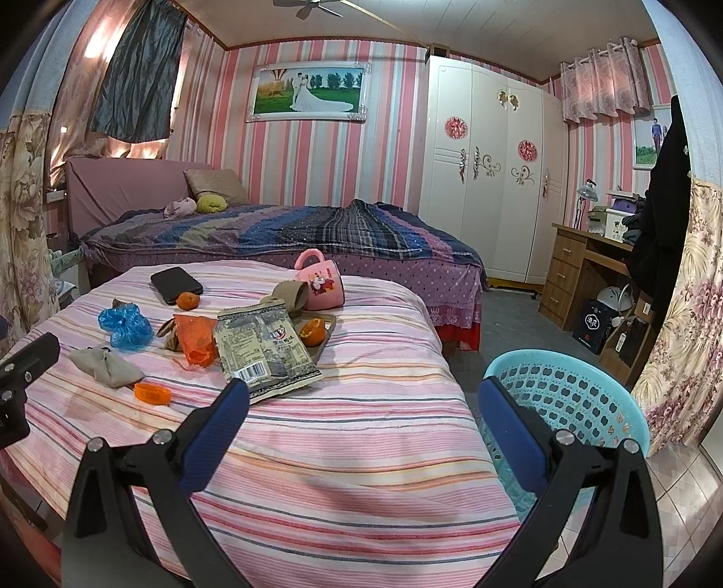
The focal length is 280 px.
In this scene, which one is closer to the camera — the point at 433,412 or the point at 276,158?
the point at 433,412

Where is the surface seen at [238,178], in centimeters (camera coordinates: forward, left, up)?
(271.8, 139.9, 133.1)

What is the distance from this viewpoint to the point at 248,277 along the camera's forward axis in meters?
0.54

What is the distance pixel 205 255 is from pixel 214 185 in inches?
72.38

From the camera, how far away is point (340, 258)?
3.324 ft

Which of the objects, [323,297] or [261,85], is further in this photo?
[261,85]

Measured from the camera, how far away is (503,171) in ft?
7.00

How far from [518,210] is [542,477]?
2.76 meters

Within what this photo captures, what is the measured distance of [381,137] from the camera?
8.534 ft

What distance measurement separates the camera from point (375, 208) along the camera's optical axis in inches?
100.59

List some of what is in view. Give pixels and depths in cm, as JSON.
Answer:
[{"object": "snack packet", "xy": [265, 348], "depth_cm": 28.1}, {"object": "light-blue basket", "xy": [583, 398], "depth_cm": 31.0}]

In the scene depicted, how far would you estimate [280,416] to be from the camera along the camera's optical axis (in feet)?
0.76

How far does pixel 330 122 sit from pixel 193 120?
1508mm

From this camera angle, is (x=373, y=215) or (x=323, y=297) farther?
(x=373, y=215)

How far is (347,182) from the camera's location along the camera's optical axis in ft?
9.12

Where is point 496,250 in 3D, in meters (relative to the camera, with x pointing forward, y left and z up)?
(2.390, -1.266, 0.437)

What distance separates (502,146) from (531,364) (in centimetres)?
248.3

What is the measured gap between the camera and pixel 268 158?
8.733ft
